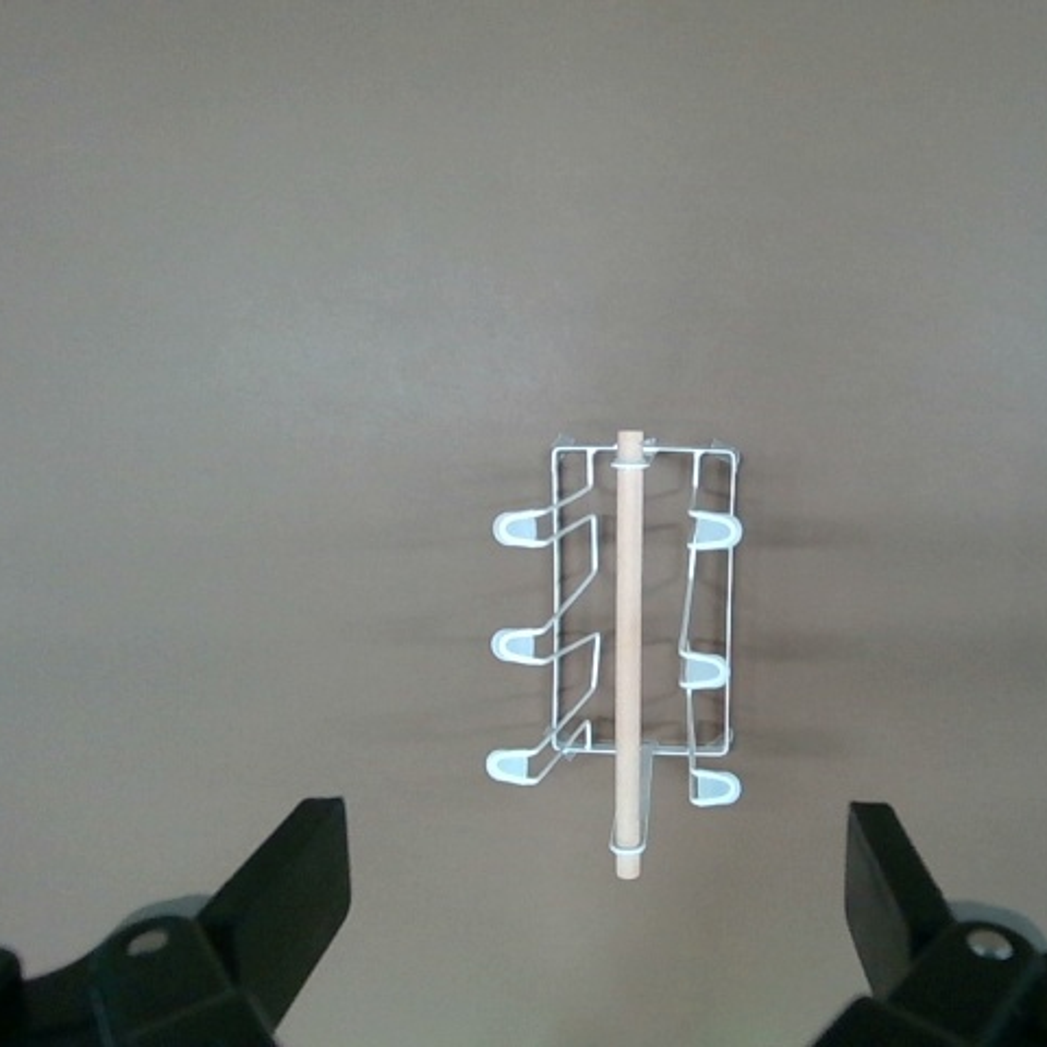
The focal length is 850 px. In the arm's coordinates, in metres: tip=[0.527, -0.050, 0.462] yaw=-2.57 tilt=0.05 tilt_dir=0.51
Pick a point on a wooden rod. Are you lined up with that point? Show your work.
Wooden rod: at (631, 441)
Where the gripper would land: (667, 562)
Gap right in the image ≈ -0.012 m
Gap up in the image ≈ 0.086 m
Image right, in the arm's axes = (cos(yaw), sin(yaw)) = (cos(-2.57), sin(-2.57)) = (-0.841, -0.541)
Image up, in the arm's axes = (-sin(yaw), cos(yaw)) = (0.541, -0.841)
Move = gap right * image right + gap up * image up = -0.012 * (-0.841, -0.541) + 0.086 * (0.541, -0.841) = (0.057, -0.066) m
Goal = tip + move = (0.527, -0.050) + (0.057, -0.066) = (0.584, -0.116) m
Length of the move = sqrt(0.057^2 + (-0.066)^2) = 0.087 m
Lined up (within 0.02 m)? 0.087 >= 0.02, so no
